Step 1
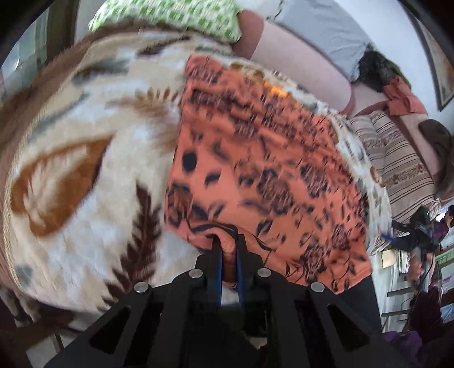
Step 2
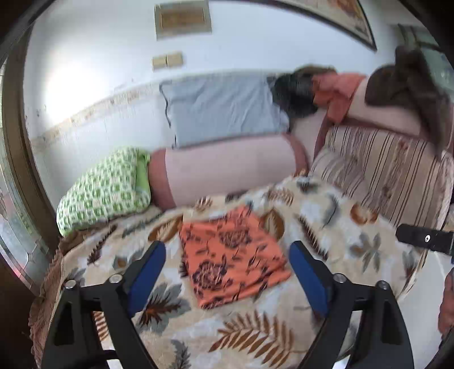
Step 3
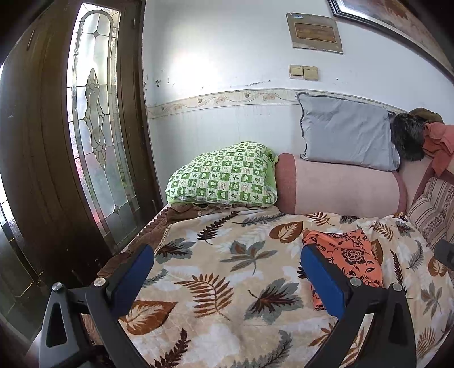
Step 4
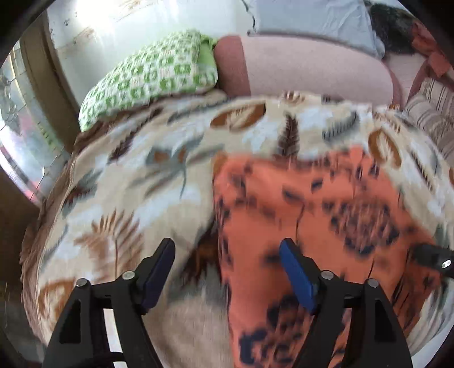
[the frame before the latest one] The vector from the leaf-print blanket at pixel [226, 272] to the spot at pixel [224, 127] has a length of 851 mm.
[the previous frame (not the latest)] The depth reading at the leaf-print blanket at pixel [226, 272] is 488 mm.
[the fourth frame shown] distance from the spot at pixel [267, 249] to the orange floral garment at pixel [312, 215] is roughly 60 mm
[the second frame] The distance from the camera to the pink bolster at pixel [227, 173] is 782 mm.
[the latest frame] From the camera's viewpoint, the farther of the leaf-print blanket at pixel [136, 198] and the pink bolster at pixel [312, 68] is the pink bolster.
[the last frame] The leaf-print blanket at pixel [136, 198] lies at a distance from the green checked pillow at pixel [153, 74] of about 372 mm.
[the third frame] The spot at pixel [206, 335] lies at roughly 296 mm from the camera.
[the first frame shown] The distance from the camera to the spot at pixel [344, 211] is 318 mm.
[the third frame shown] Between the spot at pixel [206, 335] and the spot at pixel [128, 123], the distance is 1162 mm.
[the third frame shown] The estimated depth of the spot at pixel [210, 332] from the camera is 301 mm.
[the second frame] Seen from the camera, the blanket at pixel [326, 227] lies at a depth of 507 mm.
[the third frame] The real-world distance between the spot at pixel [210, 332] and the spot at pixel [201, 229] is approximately 423 mm.
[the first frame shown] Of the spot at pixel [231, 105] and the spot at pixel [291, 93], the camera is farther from the spot at pixel [291, 93].
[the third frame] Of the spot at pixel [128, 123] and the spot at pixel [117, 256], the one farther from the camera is the spot at pixel [128, 123].
